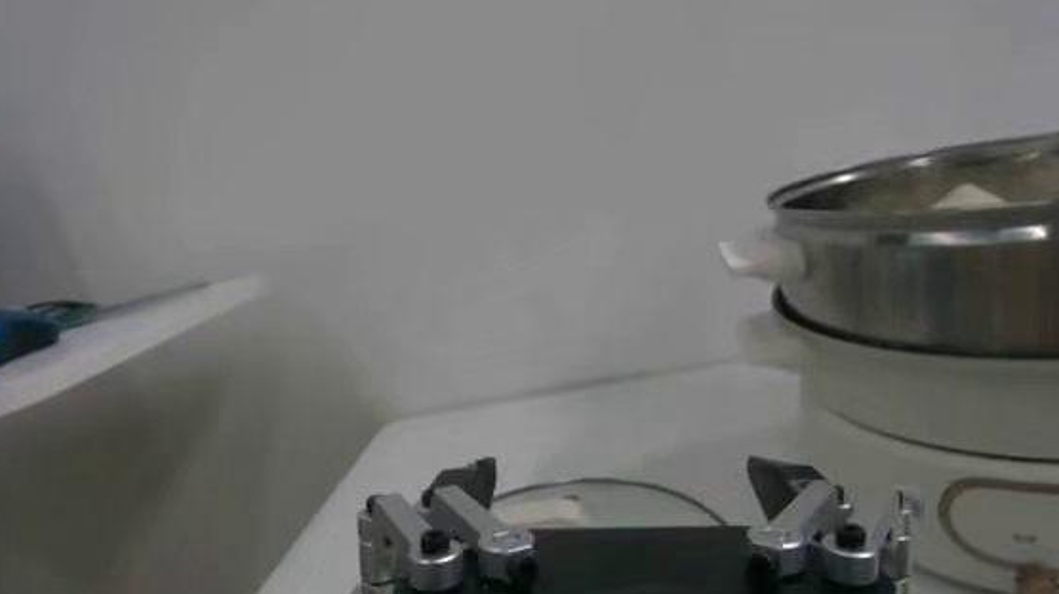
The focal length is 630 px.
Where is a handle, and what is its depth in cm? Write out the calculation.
Pixel: (764, 256)
Edge pixels: (720, 257), (804, 257)
Span in the image = 804 - 720 = 84 px
Physical span: about 5.5 cm
Depth = focal length * physical span / span in the image = 630 * 5.5 / 84 = 41.2 cm
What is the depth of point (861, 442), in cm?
37.4
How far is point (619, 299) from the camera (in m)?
0.736
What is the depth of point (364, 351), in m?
0.755
